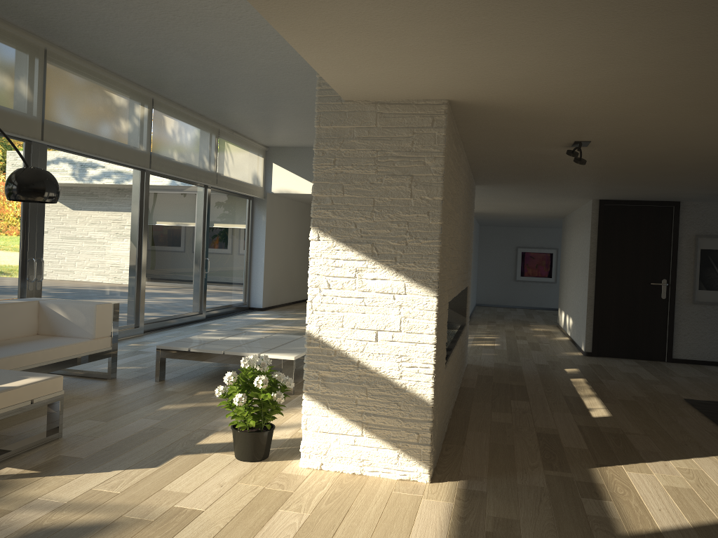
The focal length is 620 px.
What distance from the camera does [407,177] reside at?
3.18 meters

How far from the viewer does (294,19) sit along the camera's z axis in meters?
2.15

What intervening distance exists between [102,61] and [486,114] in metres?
4.80

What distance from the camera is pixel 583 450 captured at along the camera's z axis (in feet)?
12.6

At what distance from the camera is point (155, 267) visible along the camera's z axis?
8299mm

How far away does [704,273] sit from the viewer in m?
7.44

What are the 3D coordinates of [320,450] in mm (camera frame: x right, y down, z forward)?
(-202, 1001, 3288)

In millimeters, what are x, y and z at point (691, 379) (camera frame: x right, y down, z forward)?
(3451, 1231, 6464)

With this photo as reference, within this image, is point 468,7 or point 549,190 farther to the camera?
point 549,190

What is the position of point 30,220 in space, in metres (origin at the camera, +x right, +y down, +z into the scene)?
(-3.11, -0.39, 5.88)

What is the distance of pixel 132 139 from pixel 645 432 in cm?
619

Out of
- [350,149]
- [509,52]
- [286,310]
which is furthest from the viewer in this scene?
[286,310]

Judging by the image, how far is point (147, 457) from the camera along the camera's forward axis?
11.1 ft

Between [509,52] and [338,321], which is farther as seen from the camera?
[338,321]

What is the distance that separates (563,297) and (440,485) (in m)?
8.03

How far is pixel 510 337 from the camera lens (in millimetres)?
9300

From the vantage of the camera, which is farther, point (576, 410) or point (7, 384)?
point (576, 410)

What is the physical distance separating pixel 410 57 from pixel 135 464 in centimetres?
245

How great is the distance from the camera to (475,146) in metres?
4.43

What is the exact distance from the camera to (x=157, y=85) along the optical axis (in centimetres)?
744

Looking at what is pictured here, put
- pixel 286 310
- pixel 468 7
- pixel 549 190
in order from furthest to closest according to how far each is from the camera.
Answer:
pixel 286 310
pixel 549 190
pixel 468 7

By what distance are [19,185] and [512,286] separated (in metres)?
12.8

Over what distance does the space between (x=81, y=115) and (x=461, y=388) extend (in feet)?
15.5
